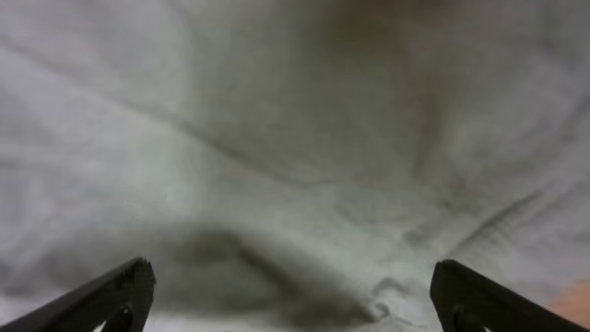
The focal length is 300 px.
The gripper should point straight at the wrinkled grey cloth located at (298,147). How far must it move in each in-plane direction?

0.2 cm right / 2.2 cm up.

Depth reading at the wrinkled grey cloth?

About 13.6 cm.

